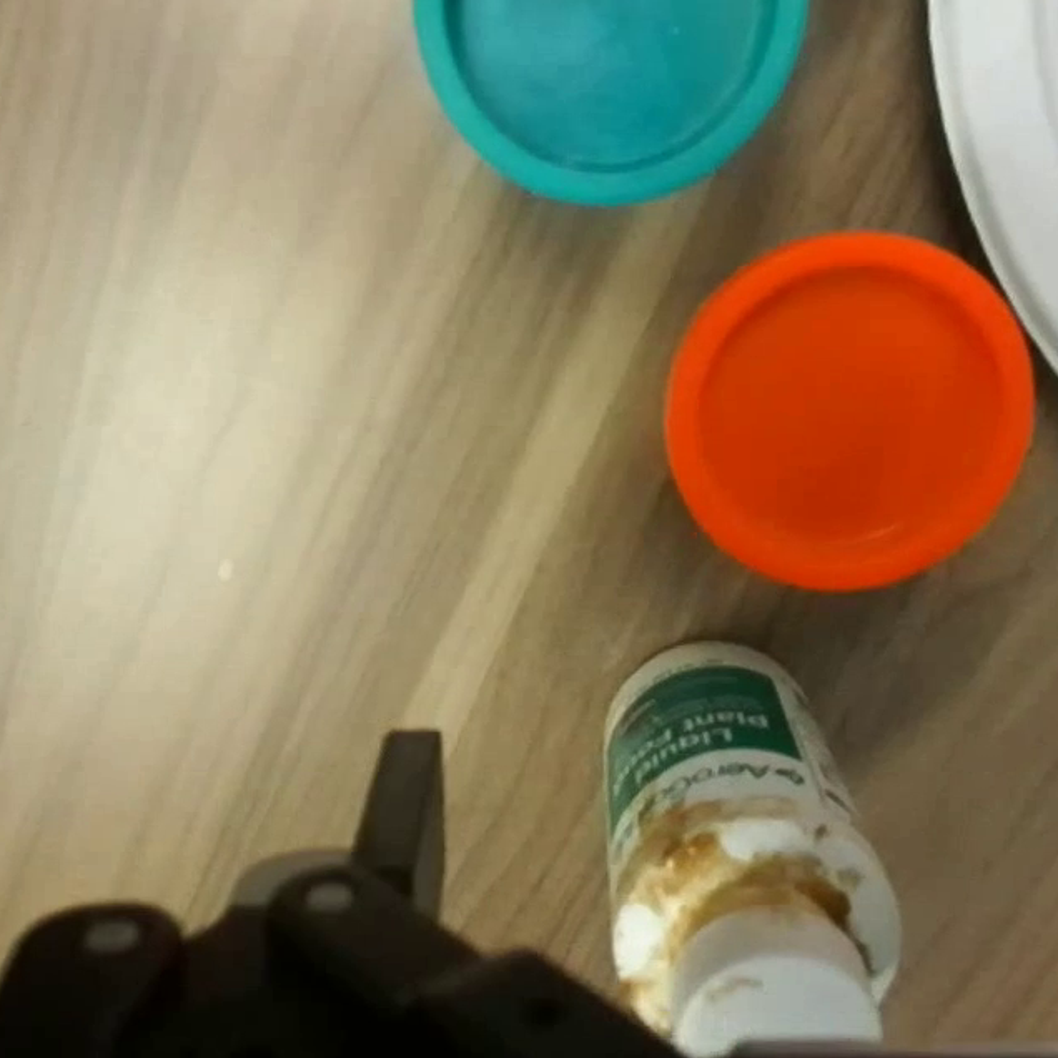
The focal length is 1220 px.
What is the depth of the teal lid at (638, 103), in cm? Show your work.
Actual span ≈ 4.4 cm
Endpoints: (440, 103), (776, 103)
Apparent span = 776 − 440 = 336 px
Distance = focal length × actual span / apparent span = 1220 × 4.4 / 336 = 16.0 cm
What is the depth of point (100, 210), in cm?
21.9
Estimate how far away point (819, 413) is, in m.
0.18
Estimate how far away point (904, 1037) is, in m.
0.27
